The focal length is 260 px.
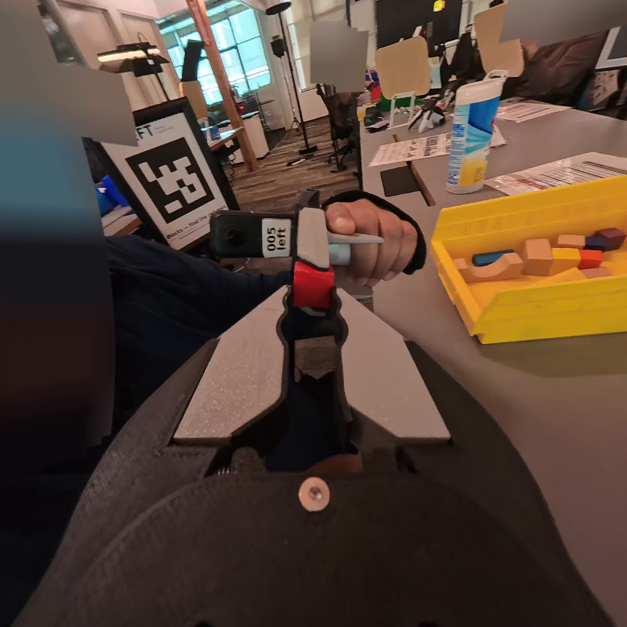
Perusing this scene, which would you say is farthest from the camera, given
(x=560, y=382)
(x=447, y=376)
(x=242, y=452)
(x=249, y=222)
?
(x=560, y=382)

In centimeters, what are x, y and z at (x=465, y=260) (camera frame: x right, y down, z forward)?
(26.9, -9.3, 46.6)

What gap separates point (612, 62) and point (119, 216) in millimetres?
2086

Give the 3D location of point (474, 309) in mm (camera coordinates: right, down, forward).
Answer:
(200, -5, 327)

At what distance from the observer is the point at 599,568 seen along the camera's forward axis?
0.625 ft

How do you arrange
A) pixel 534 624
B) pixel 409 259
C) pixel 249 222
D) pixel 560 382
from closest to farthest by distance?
pixel 534 624 < pixel 409 259 < pixel 249 222 < pixel 560 382

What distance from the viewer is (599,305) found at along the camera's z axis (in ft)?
0.913

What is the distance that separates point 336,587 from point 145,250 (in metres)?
0.413

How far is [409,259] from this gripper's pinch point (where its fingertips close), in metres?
0.123

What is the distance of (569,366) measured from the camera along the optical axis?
29.9 cm

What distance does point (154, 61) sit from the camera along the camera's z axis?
4.555ft

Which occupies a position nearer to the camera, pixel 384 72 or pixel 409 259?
pixel 409 259

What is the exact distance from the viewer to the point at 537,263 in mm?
396

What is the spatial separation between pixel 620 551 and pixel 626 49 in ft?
4.635

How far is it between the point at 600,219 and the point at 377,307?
14.37 inches

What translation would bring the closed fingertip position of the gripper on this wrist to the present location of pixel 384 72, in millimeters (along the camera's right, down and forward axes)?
(391, -1314, 1300)

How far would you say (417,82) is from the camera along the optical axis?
136.3cm

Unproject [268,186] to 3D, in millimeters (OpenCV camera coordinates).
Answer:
(-680, -1908, 3956)

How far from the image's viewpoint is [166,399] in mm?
72

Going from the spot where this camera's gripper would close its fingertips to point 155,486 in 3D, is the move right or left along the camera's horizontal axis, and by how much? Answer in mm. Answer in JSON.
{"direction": "left", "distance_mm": 32}

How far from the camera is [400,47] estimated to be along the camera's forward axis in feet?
4.263

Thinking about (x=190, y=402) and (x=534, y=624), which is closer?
(x=534, y=624)

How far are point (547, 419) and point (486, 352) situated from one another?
0.092 metres

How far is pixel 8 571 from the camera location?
172mm

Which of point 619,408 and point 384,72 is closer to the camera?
point 619,408

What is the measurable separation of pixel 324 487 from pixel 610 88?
4.815m

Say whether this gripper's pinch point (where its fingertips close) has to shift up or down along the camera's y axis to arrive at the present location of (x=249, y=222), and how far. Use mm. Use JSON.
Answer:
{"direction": "up", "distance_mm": 74}
